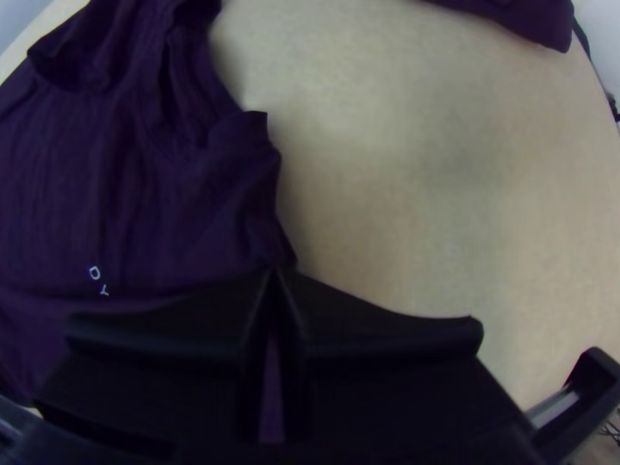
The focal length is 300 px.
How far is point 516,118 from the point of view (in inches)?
6.59

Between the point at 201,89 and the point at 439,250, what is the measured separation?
182 mm

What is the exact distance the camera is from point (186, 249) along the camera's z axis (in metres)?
0.167

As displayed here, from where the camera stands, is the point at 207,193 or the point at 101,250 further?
the point at 101,250

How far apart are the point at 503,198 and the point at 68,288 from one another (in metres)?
0.344

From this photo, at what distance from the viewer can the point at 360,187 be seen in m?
0.180

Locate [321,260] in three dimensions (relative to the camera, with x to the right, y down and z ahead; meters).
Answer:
(0.007, 0.017, 0.184)

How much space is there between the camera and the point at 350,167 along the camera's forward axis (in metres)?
0.180

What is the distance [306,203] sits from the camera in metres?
0.183

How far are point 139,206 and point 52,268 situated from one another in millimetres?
125

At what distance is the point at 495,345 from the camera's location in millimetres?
176

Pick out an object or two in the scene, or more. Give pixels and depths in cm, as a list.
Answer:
- collar (193, 116): 16.0 cm

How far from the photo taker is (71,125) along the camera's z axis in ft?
0.583

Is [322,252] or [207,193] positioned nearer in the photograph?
[207,193]

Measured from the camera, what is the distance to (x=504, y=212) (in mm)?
172

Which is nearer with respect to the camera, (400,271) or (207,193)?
(207,193)

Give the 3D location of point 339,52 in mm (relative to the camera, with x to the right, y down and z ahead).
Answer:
(24, -123, 176)

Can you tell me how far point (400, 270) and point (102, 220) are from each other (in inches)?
8.21
